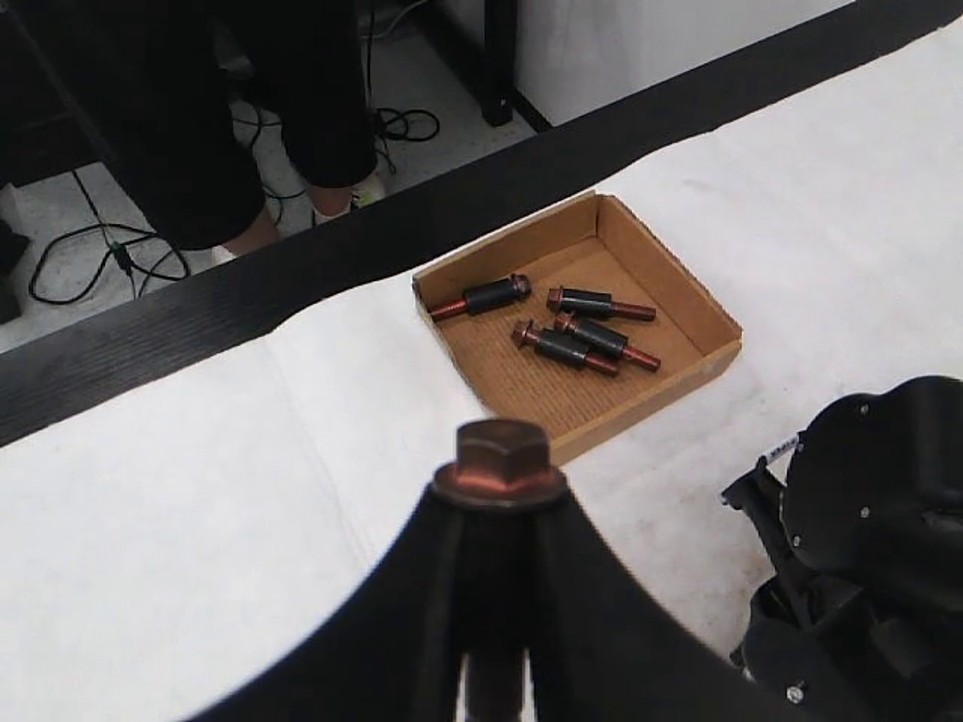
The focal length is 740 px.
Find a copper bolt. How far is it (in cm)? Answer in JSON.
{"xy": [500, 458], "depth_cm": 10.4}
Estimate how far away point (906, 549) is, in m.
0.227
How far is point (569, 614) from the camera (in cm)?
8.0
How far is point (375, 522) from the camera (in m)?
0.435
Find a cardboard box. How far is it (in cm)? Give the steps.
Location: (686, 295)
Edges: (466, 381), (677, 260)
Apparent size = sqrt((677 - 466)**2 + (381 - 260)**2) = 243 px
Actual size ~ 16.2 cm
Depth = focal length * actual size / apparent size = 740 * 16.2 / 243 = 49.3 cm
